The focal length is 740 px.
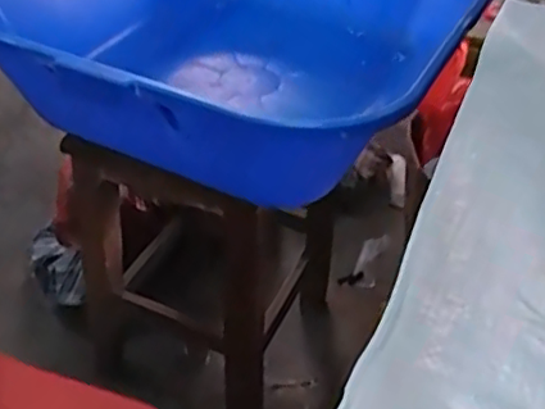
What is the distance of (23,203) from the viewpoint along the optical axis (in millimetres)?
1461

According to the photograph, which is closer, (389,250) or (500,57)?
(500,57)

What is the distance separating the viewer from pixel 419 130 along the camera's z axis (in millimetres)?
1159

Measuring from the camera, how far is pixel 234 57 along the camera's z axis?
100.2cm

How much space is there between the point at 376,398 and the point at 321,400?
89.6 centimetres

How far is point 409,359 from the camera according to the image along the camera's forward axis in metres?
0.308

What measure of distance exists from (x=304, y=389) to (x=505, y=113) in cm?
78.6

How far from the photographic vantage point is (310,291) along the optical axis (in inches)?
51.25

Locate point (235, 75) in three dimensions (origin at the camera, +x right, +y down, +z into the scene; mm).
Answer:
(-49, -169, 969)

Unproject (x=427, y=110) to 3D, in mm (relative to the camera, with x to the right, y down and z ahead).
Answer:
(242, -147, 1170)

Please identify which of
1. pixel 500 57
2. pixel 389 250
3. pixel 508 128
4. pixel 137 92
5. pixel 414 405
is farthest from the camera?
pixel 389 250

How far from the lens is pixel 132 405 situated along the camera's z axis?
54.9 cm

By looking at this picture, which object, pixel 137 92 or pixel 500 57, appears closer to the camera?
pixel 500 57

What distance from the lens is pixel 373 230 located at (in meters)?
1.476

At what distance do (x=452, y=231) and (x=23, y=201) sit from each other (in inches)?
48.90

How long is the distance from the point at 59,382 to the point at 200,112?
0.786ft

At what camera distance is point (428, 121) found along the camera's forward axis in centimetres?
118.8

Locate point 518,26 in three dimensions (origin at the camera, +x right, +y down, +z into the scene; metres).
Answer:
(0.175, -0.127, 0.534)

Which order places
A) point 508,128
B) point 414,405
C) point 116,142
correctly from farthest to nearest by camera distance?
1. point 116,142
2. point 508,128
3. point 414,405

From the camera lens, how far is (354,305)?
1293 millimetres

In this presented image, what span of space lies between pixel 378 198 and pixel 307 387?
1.499 ft

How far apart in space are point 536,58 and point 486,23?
970 millimetres

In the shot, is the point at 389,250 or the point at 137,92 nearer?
the point at 137,92
